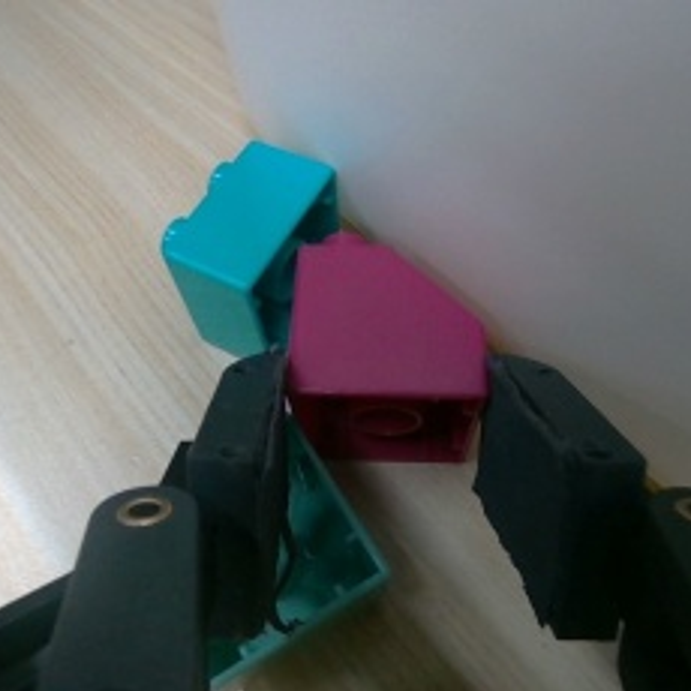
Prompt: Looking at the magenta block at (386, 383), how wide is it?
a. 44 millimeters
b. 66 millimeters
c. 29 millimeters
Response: c. 29 millimeters

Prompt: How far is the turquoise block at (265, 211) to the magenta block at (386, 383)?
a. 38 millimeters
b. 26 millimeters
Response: a. 38 millimeters

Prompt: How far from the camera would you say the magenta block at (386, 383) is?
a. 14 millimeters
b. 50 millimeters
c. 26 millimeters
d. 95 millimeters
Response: d. 95 millimeters

